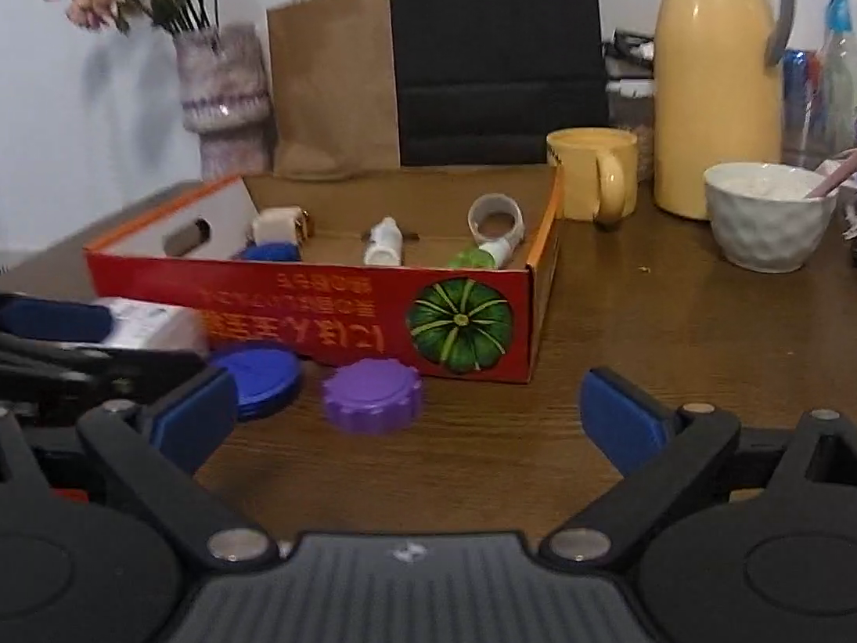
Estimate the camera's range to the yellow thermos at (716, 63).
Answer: Approximately 46.9 cm
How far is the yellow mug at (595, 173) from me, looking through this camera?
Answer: Approximately 53.1 cm
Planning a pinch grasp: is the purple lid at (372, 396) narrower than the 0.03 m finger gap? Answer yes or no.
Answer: No
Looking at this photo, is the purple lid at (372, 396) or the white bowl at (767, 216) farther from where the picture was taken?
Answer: The white bowl
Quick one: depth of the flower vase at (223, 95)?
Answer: Approximately 76.7 cm
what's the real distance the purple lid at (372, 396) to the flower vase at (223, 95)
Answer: Approximately 60.2 cm
